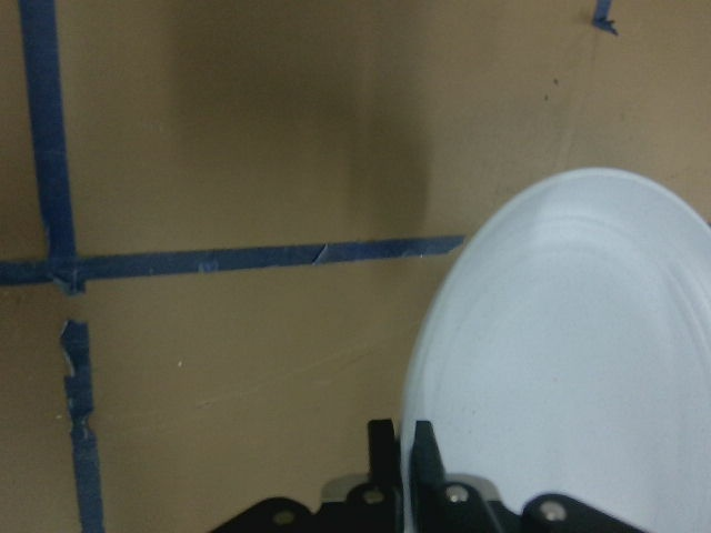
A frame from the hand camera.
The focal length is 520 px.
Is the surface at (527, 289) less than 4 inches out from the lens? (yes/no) No.
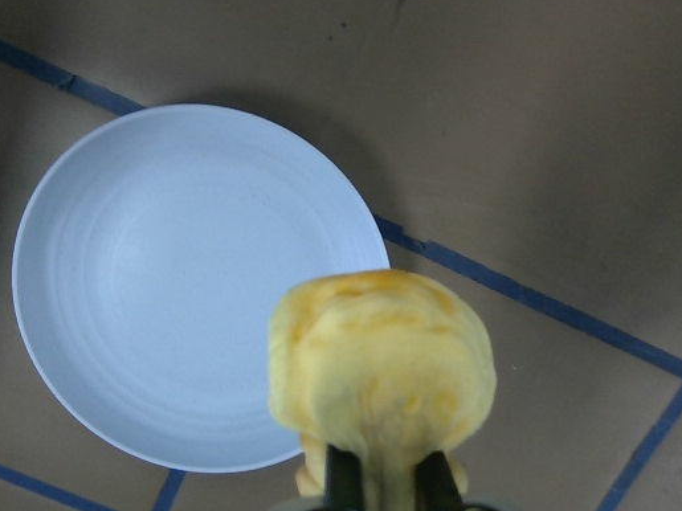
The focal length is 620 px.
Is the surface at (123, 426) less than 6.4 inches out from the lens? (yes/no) No.
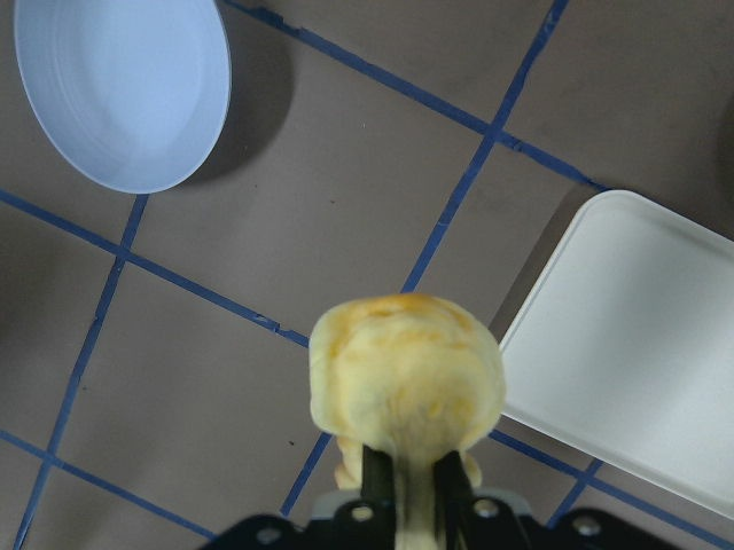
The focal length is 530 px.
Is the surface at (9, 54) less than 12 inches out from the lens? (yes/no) No.
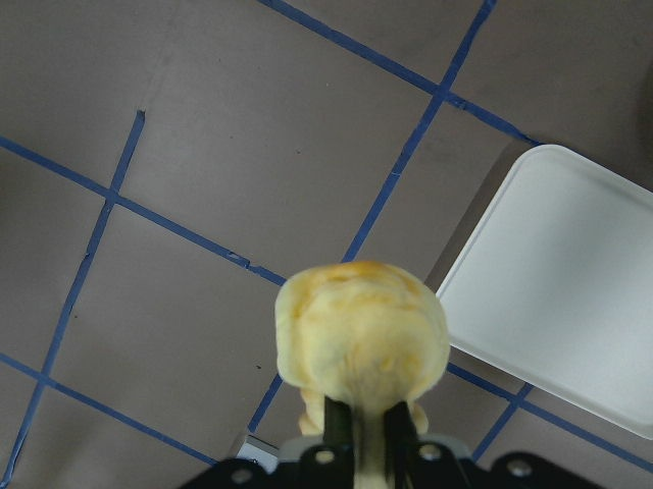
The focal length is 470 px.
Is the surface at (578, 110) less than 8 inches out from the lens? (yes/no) No.
